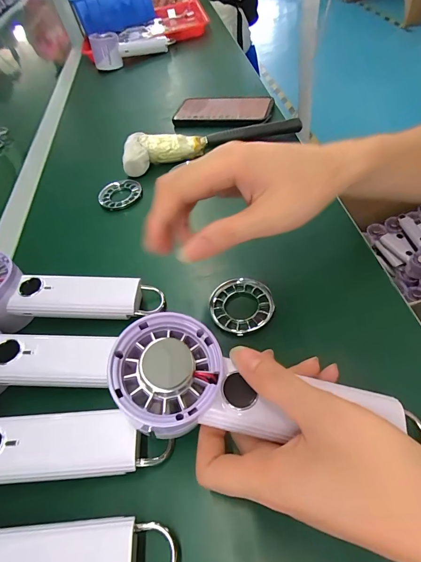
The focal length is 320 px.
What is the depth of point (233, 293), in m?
0.286
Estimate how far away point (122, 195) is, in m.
0.418
